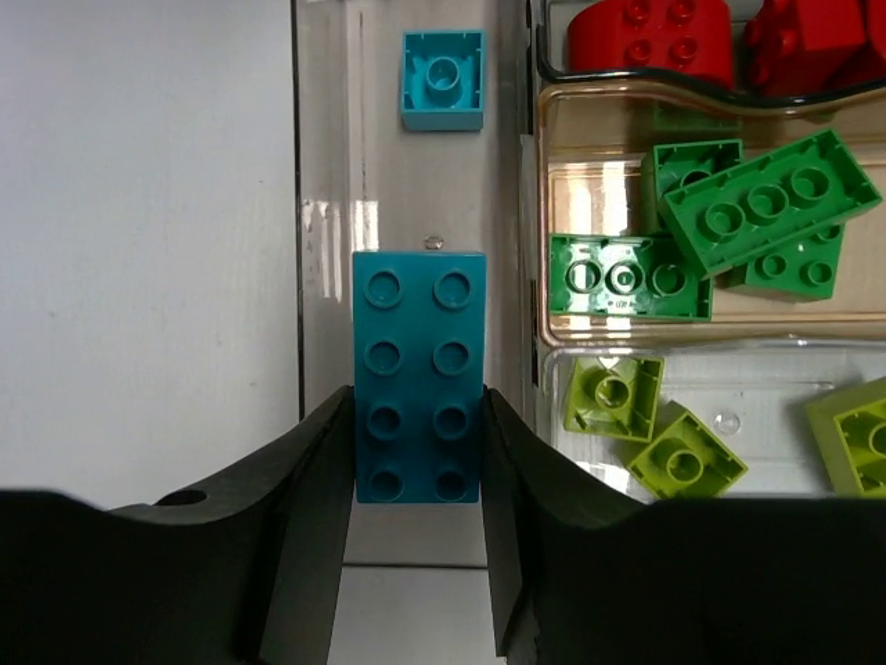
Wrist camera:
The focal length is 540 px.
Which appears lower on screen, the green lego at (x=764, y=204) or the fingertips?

The fingertips.

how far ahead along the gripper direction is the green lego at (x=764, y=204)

7 centimeters.

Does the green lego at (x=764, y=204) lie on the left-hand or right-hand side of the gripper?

Right.

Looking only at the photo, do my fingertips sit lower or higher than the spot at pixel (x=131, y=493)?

Higher.

